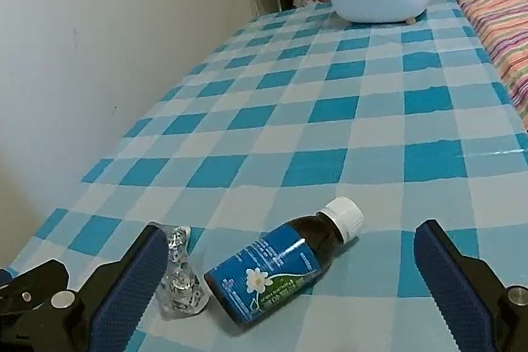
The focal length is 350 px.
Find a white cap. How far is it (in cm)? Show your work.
Location: (340, 210)
Edges: (332, 201), (357, 234)
Apparent size = sqrt((357 - 332)^2 + (234 - 201)^2) = 41 px
Real size: about 2.9 cm
Distance from the camera = focal length * real size / apparent size = 350 * 2.9 / 41 = 24.8 cm
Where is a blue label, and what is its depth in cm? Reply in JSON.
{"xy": [270, 270], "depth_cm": 20.1}
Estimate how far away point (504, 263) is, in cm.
18.9
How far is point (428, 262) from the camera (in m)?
0.100
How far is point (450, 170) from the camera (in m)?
0.281
